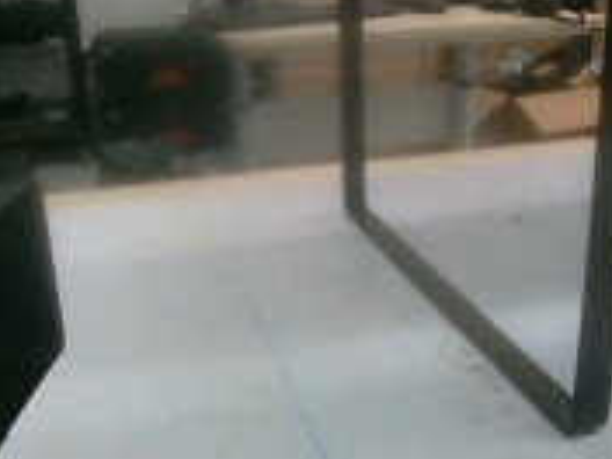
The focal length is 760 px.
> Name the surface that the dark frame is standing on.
A white tabletop
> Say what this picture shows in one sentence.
A dark, flat-barred frame stands on a white tabletop, with a black object at the left edge and a cluttered room behind.
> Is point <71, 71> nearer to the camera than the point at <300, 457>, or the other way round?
the point at <300, 457>
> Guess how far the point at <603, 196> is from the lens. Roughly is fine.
around 7 inches
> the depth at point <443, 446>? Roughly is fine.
around 8 inches
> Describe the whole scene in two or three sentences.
A mostly bare white tabletop with a few faint marks and a thin bluish line fills the lower part of the view, and a dark, flat-barred frame stands on its right side. Part of a black object shows at the left edge. The blurry background has another table with items on it, a black object with reddish-orange patches, and an open cardboard box on the right.
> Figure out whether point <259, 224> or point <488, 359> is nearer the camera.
point <488, 359>
